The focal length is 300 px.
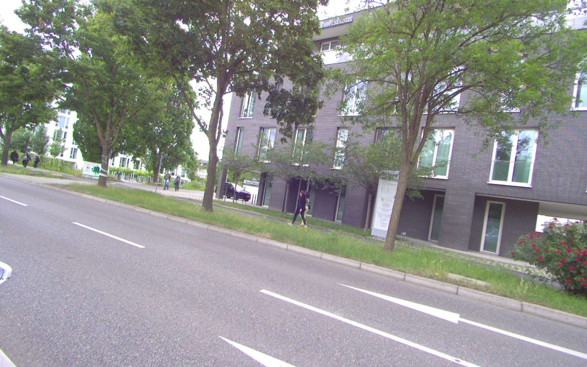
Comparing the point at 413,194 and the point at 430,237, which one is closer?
the point at 413,194

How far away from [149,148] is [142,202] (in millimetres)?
27643

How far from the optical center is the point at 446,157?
54.0 ft

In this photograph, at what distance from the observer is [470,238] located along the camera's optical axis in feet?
50.6

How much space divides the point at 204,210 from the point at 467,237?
41.9 ft

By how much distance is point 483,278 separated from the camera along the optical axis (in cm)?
703

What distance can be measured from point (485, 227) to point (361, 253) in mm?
12315

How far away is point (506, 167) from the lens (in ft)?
48.3

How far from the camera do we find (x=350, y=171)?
656 inches

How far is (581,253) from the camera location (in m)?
5.96

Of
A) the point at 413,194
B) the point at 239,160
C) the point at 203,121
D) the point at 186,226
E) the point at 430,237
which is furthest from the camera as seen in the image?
the point at 239,160

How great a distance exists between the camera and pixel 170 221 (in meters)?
9.99

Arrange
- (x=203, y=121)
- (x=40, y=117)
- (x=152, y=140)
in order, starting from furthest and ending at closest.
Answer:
1. (x=152, y=140)
2. (x=40, y=117)
3. (x=203, y=121)

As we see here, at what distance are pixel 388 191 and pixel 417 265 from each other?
6845 millimetres

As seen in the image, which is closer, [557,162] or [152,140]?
[557,162]

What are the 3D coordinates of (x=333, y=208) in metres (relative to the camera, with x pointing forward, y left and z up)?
(21.28, -2.74, -1.14)

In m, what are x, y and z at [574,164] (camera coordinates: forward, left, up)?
(13.11, -12.13, 1.15)

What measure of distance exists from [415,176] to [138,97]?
14917mm

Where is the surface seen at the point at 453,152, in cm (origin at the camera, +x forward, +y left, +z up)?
(1589, -838, 198)

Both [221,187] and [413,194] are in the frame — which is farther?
[221,187]

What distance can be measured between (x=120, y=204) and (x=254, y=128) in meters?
14.2

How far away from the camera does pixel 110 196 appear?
13.5 meters

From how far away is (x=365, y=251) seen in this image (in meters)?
7.61
